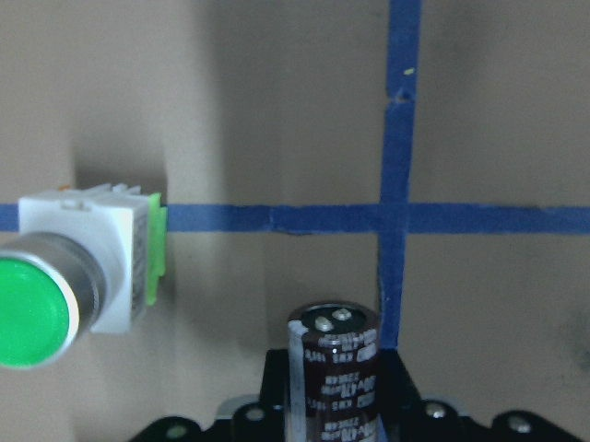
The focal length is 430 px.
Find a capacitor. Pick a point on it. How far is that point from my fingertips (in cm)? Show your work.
Where the fingertips would meet: pixel (330, 375), depth ≈ 16.0 cm
Capacitor: pixel (333, 335), depth ≈ 13.1 cm
Forward = object depth - fingertip depth = 13.1 - 16.0 = -2.9 cm
Right of the fingertips ≈ -0.1 cm
Down from the fingertips ≈ -2.3 cm
Straight-line distance = √(forward² + right² + down²) = √((-2.9)² + (-0.1)² + (-2.3)²) = 3.7 cm
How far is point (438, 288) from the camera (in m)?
0.154
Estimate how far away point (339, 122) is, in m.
0.140
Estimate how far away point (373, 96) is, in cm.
13.9
